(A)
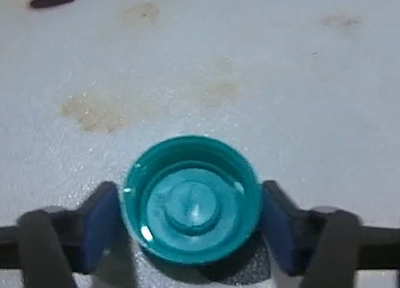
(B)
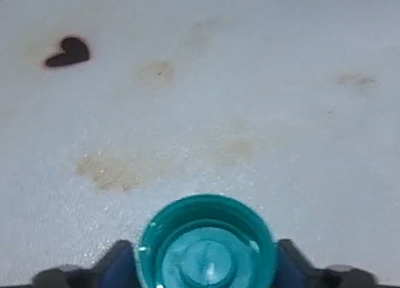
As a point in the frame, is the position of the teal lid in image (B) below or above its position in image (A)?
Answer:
below
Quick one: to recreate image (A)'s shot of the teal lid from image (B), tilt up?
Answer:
no
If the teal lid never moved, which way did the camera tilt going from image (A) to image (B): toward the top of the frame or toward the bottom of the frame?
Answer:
toward the top of the frame
